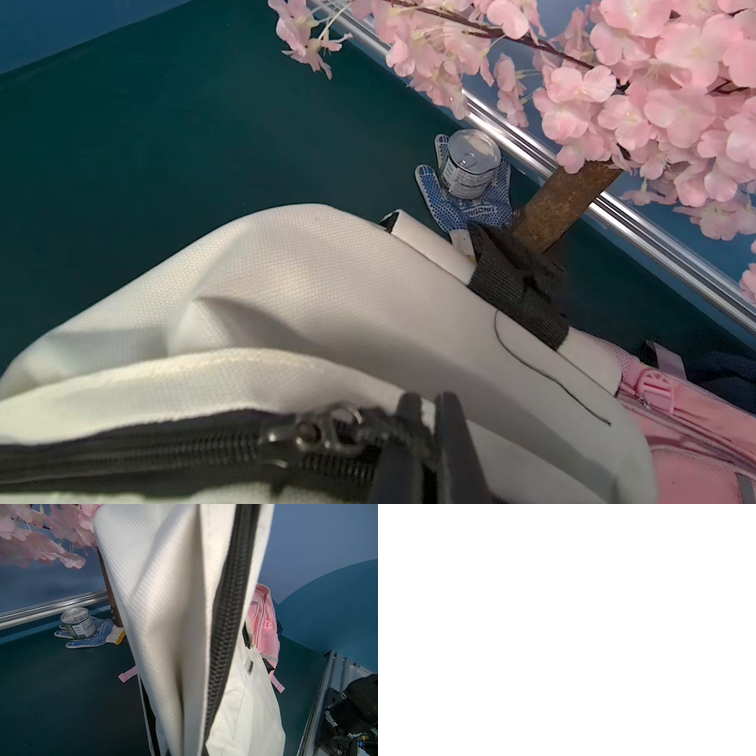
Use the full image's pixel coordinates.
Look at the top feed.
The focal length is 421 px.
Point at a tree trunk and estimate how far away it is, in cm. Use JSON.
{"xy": [564, 205], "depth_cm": 47.0}
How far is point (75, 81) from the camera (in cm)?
58.3
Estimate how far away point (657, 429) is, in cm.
41.8
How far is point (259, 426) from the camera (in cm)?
8.5
